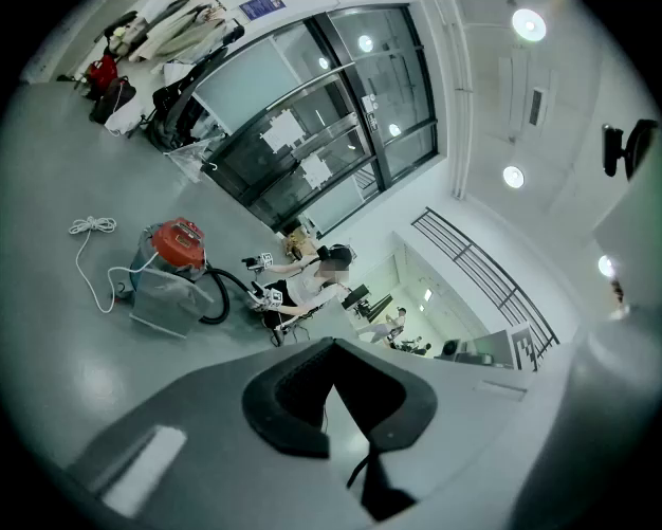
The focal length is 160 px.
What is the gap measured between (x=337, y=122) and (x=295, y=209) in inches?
68.47

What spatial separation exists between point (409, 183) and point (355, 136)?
5.965ft

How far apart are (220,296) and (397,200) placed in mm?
4030

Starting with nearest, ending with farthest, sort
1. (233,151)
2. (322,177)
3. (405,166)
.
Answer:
1. (233,151)
2. (322,177)
3. (405,166)

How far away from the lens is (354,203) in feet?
11.84

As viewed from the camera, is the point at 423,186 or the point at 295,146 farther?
the point at 423,186

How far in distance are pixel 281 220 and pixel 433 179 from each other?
4116 millimetres

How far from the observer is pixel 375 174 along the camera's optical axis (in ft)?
10.75

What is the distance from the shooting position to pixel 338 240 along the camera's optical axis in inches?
147.61

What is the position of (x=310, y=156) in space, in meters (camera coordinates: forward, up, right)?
(2.339, 1.814, -0.343)

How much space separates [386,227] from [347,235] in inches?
49.76

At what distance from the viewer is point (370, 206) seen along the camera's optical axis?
11.758 feet

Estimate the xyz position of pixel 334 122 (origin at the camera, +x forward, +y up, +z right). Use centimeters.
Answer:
(209.2, 234.2, 6.1)

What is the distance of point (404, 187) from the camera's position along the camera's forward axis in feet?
11.32

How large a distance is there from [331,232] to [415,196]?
2.50m

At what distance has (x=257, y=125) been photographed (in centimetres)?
168.6

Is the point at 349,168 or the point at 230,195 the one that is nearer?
the point at 230,195

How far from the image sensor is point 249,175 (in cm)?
213.5

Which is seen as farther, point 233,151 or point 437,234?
point 437,234

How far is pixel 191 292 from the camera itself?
46.5 centimetres

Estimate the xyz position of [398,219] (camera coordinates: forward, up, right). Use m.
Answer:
(4.171, 1.268, 1.873)

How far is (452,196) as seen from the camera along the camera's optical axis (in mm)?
4313

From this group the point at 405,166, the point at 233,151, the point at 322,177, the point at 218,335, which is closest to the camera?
the point at 218,335
